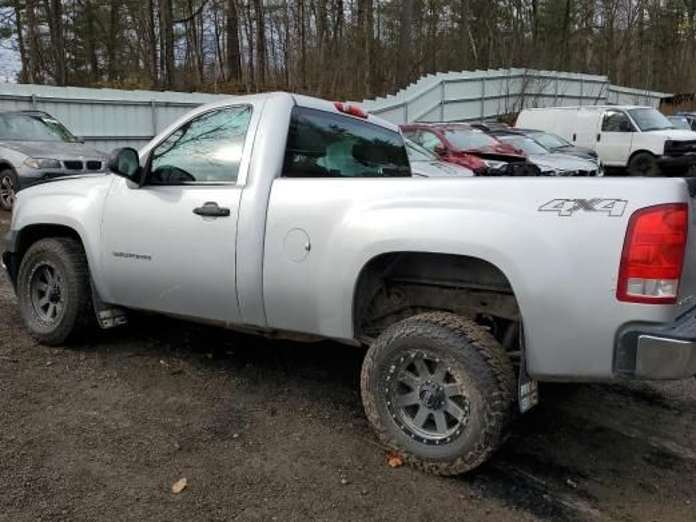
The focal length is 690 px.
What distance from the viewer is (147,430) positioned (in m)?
3.80

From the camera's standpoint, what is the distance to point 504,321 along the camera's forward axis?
3.57 meters

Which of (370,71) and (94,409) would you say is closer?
(94,409)

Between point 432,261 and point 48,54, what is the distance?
1257 inches

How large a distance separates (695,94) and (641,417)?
4022 cm

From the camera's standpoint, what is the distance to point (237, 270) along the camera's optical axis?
3.92 m

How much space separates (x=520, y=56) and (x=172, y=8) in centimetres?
1531

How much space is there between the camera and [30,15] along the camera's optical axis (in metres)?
27.2

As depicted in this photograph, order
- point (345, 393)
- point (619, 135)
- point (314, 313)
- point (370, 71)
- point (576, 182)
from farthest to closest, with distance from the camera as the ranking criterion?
point (370, 71) → point (619, 135) → point (345, 393) → point (314, 313) → point (576, 182)

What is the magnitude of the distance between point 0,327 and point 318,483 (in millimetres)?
3468

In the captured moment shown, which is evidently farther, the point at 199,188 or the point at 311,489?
the point at 199,188

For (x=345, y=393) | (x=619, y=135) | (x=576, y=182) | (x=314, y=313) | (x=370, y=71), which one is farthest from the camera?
(x=370, y=71)

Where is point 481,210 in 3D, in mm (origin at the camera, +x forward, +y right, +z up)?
(3151, 614, 232)

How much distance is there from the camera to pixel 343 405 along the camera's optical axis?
4192 mm

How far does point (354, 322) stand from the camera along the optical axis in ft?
11.9

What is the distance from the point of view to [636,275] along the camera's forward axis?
9.18ft

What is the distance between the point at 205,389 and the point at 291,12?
26.1 metres

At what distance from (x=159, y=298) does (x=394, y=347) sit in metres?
1.75

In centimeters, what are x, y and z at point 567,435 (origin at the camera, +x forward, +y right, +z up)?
(386, 125, -100)

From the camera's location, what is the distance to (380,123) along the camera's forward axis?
4962 mm

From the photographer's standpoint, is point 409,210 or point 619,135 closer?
point 409,210

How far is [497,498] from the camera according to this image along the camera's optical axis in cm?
317

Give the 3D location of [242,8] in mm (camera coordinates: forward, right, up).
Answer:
(29473, -4441, 10632)
